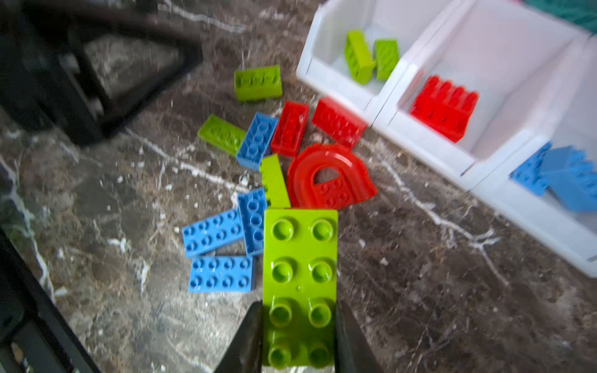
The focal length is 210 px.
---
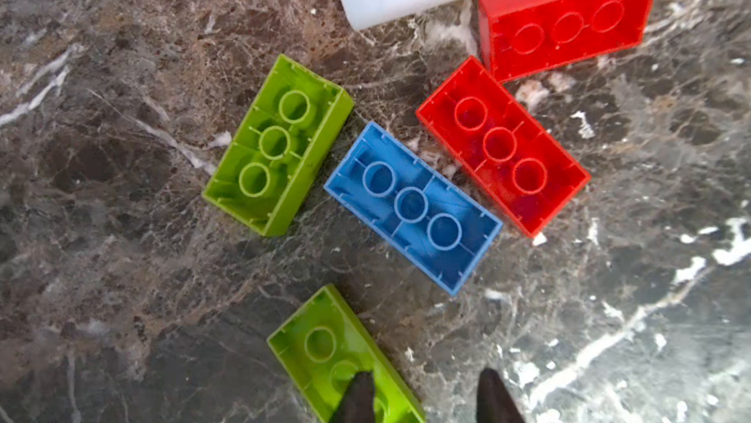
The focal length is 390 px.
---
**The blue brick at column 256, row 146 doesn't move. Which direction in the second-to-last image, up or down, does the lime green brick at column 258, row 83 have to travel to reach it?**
down

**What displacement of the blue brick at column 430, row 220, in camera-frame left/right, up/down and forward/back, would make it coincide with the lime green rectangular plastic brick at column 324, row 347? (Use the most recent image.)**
left: 4 centimetres; down: 5 centimetres; forward: 1 centimetre

